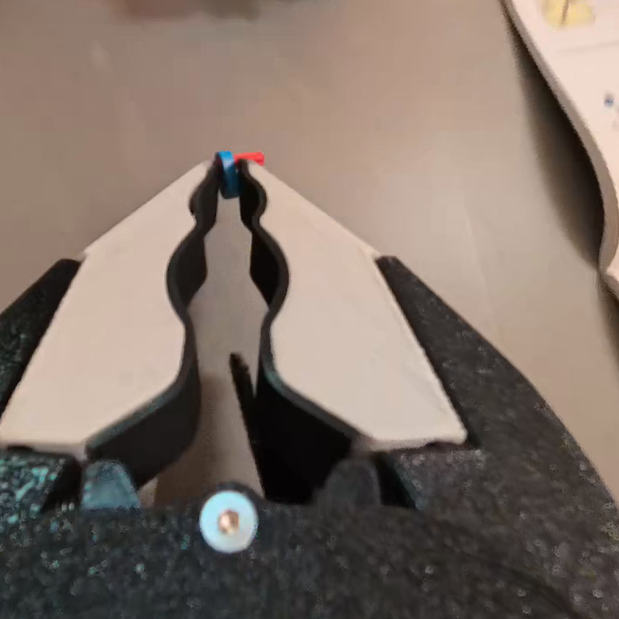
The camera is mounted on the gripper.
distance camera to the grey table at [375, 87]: 19 centimetres
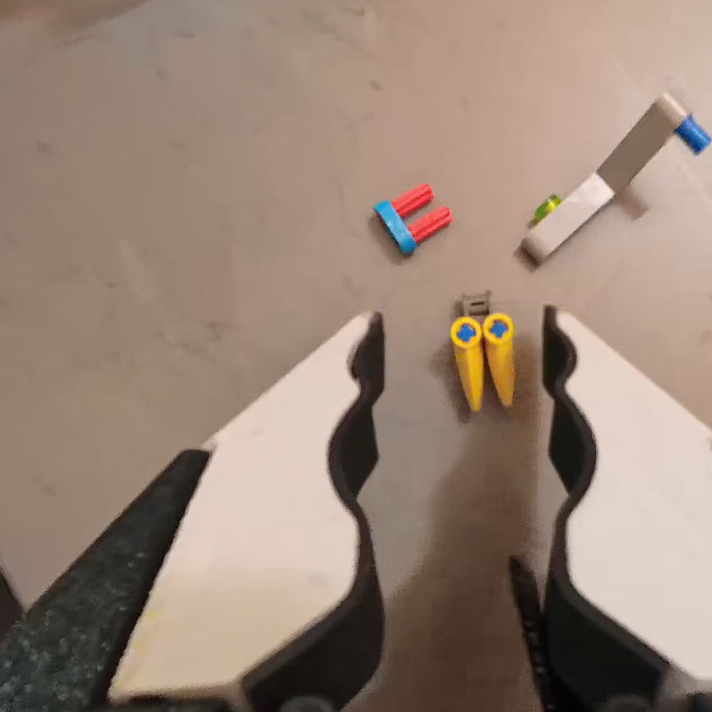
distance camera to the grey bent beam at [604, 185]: 15 centimetres
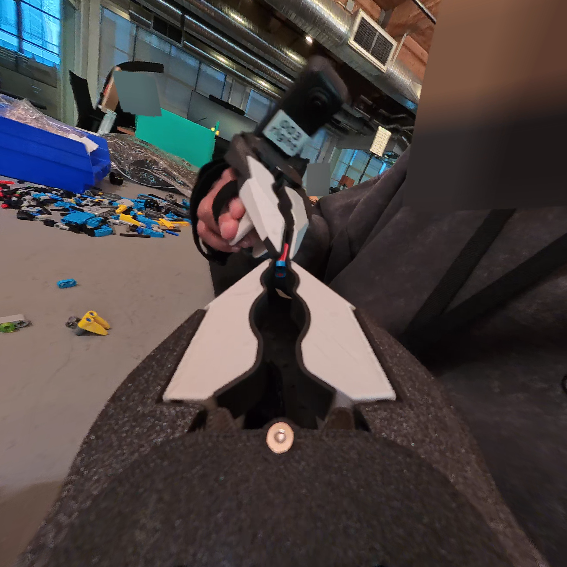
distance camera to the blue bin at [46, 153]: 44 centimetres
